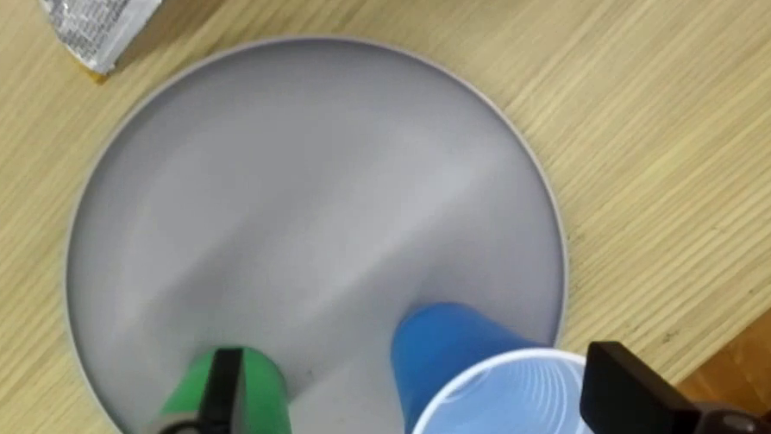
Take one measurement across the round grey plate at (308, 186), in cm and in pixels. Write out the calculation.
Real size ~ 26.2 cm
Opposite edges: (83, 193), (560, 329)
Size in the image = sqrt((560 - 83)**2 + (329 - 193)**2) = 496 px
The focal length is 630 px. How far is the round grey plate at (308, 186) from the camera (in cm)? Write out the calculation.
Depth = focal length * real size / size in the image = 630 * 26.2 / 496 = 33.3 cm
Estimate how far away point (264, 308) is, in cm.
34.2
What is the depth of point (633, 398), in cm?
13.6
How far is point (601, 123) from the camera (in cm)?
31.5
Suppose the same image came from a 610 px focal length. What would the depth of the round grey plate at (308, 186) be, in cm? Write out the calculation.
Depth = focal length * real size / size in the image = 610 * 26.2 / 496 = 32.2 cm
